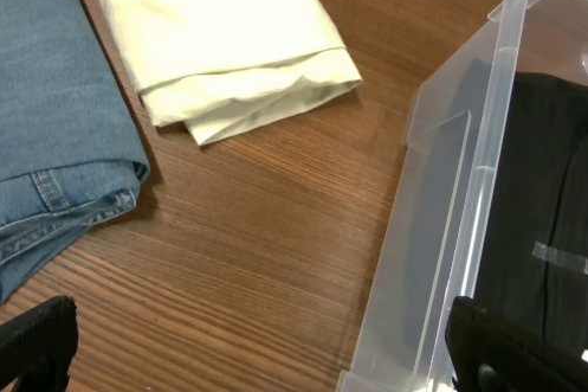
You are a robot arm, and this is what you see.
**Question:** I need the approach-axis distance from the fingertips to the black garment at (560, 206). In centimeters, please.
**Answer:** approx. 19.3 centimeters

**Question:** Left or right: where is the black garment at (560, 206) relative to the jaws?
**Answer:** right

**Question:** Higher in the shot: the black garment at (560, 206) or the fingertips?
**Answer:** the black garment at (560, 206)

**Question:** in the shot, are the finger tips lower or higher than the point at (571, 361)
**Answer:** higher

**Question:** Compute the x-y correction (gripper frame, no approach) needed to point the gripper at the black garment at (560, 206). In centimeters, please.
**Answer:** right 23.6 centimeters and down 8.0 centimeters

